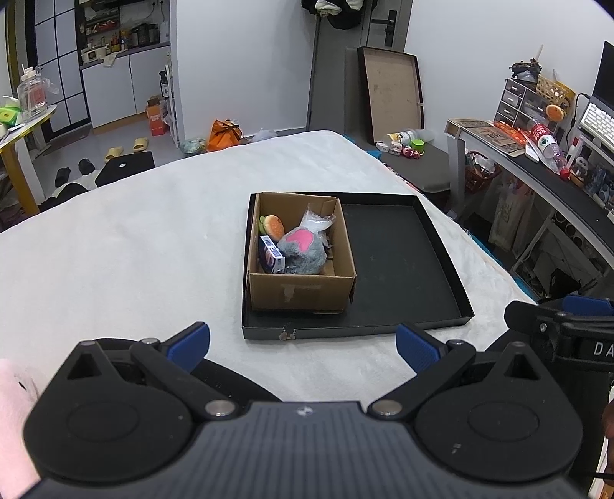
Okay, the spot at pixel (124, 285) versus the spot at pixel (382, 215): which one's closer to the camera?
the spot at pixel (124, 285)
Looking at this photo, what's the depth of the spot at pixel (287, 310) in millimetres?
roughly 440 millimetres
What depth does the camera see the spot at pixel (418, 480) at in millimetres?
roughly 36 millimetres
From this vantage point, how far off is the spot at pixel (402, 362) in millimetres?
roughly 411 millimetres
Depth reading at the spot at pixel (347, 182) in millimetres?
roughly 747 millimetres
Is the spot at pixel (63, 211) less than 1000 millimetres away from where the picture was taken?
yes
